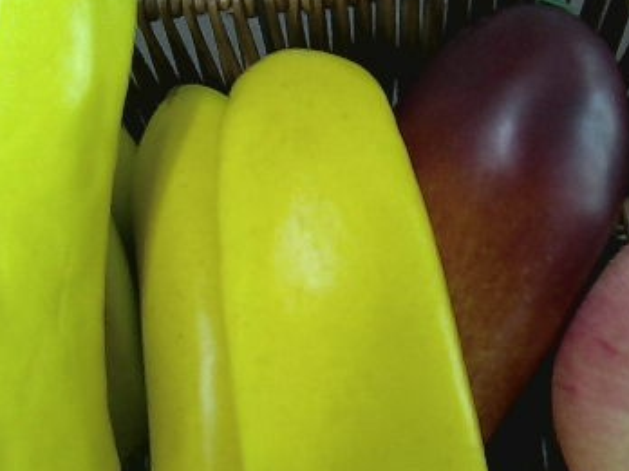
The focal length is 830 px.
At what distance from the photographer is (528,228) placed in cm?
17.5

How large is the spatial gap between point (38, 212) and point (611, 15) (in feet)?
0.48

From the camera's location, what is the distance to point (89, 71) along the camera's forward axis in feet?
0.53

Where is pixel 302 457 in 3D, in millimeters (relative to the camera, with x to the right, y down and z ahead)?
(-2, 34, 127)

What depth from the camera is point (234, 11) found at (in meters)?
0.22

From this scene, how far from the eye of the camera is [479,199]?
176mm

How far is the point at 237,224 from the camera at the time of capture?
14.3cm

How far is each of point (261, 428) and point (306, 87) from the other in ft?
0.21

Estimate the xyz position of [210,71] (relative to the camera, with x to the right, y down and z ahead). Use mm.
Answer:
(-28, -45, 233)

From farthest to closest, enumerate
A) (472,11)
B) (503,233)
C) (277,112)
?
(472,11) → (503,233) → (277,112)

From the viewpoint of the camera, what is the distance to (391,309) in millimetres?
131

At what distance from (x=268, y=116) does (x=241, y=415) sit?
0.05 metres

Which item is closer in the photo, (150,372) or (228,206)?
(228,206)

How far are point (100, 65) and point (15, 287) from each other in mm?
46

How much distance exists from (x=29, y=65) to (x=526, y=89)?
10.1 centimetres

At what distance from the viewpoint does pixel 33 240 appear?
0.15 m

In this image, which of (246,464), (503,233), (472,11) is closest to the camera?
(246,464)

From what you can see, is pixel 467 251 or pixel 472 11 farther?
pixel 472 11

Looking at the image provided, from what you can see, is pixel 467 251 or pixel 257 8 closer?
pixel 467 251

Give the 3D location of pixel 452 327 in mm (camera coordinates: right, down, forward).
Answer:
(22, 15, 133)

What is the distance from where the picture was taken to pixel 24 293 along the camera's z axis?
0.15m

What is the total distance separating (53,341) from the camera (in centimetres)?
15.6

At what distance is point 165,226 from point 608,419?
9.8 centimetres
